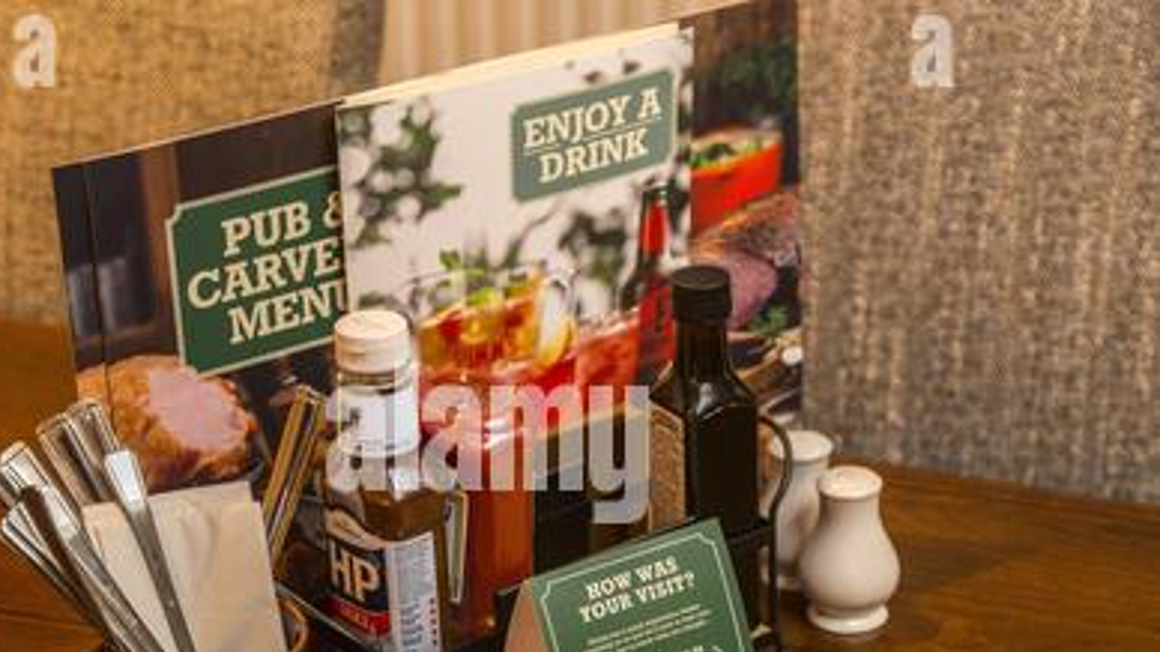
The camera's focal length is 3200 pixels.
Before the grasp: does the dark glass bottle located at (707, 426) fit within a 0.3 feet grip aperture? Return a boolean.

True

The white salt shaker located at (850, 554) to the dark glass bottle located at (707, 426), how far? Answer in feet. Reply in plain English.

I'd say 0.4 feet.

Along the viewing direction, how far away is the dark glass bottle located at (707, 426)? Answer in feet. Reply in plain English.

Somewhere near 4.8 feet.

